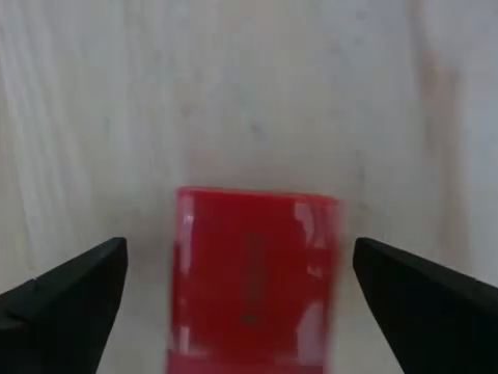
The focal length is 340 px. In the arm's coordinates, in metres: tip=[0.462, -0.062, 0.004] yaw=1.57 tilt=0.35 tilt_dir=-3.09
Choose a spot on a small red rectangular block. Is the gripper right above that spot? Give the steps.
Small red rectangular block: at (253, 274)
Going straight down, the gripper lands at: (240, 248)
Offset right in the image ≈ 0.002 m
Offset up in the image ≈ -0.003 m
Image right, in the arm's axes = (cos(yaw), sin(yaw)) = (cos(1.57), sin(1.57)) = (0.001, 1.000)
Image up, in the arm's axes = (-sin(yaw), cos(yaw)) = (-1.000, 0.001)
Move = offset right × image right + offset up × image up = 0.002 × (0.001, 1.000) + (-0.003) × (-1.000, 0.001) = (0.003, 0.002) m
New position = tip + move = (0.462, -0.062) + (0.003, 0.002) = (0.465, -0.060) m
Length of the move = √(0.003² + 0.002²) = 0.004 m
Lined up (within 0.02 m)? 0.004 < 0.02, so yes
